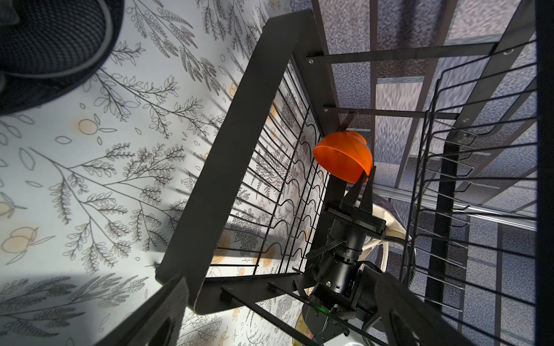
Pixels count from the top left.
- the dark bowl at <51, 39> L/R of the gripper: left
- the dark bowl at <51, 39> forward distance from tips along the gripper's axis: 2.9 cm
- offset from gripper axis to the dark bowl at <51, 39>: 9.1 cm left; 9.7 cm up
